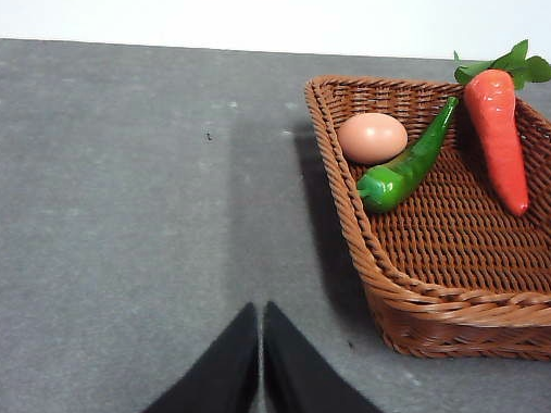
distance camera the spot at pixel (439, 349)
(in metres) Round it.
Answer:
approximately 0.26 metres
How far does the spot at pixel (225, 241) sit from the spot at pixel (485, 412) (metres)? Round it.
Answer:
approximately 0.18 metres
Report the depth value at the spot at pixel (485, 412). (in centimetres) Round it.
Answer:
approximately 25 centimetres
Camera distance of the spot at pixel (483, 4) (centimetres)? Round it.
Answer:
approximately 72 centimetres
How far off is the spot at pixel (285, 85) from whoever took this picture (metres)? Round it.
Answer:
approximately 0.61 metres
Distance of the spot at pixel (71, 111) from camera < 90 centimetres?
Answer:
yes
